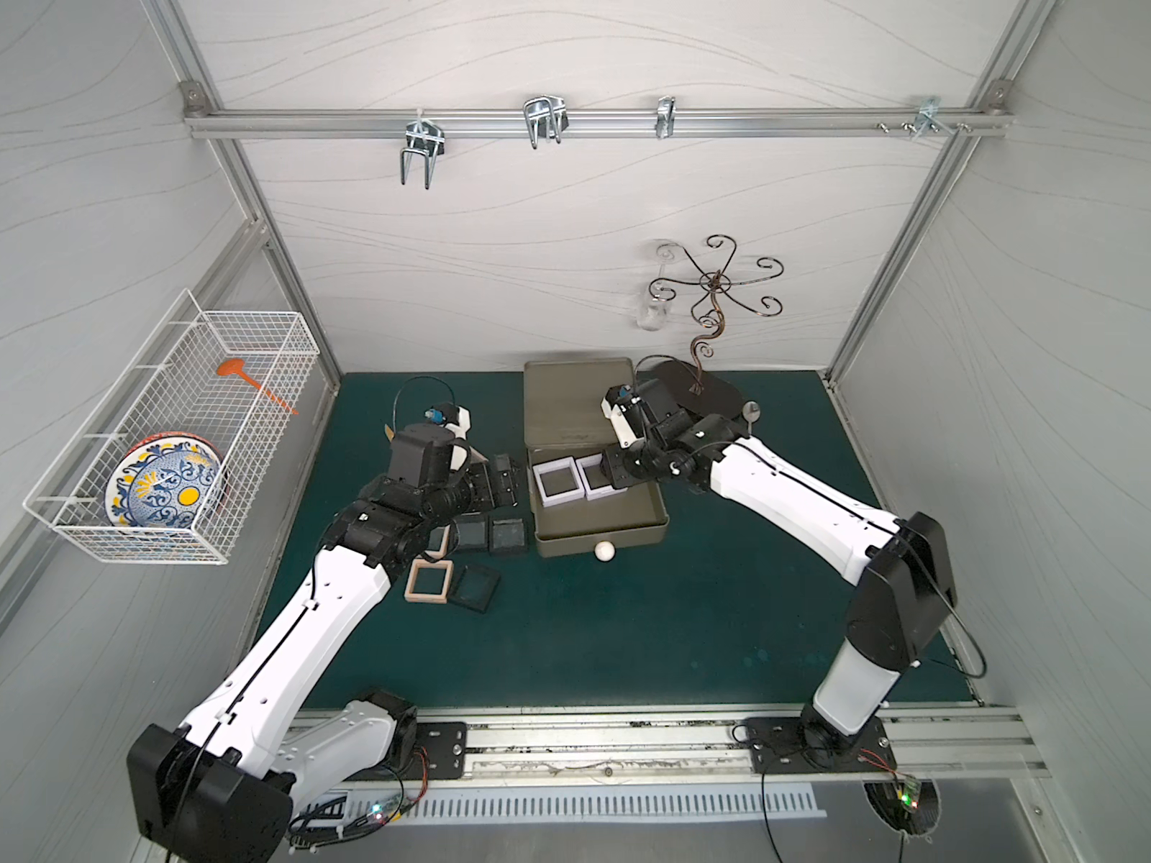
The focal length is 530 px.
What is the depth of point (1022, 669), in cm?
78.0
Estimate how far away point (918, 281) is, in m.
1.011
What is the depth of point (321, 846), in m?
0.680
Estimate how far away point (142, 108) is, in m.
0.715
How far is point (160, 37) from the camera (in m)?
0.728
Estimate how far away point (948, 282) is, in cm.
91.9
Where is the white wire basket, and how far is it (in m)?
(174, 459), 0.633 m
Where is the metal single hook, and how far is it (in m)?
(665, 119), 0.799 m
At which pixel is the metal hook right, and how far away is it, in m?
(928, 112), 0.780 m
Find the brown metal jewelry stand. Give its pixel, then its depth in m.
(693, 388), 1.187 m
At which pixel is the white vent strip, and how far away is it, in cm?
(330, 807), 73.1 cm
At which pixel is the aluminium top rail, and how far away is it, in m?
(665, 119), 0.799 m
